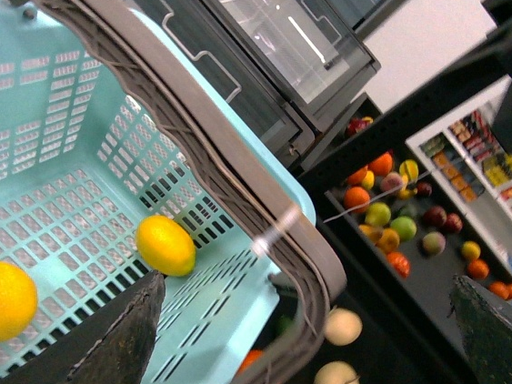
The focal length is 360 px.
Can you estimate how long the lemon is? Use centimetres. 8.1 cm.
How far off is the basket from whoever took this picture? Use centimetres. 40.9 cm.
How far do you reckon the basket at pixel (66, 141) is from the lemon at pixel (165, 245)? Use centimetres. 16.3 cm.
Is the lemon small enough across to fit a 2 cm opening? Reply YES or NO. NO.
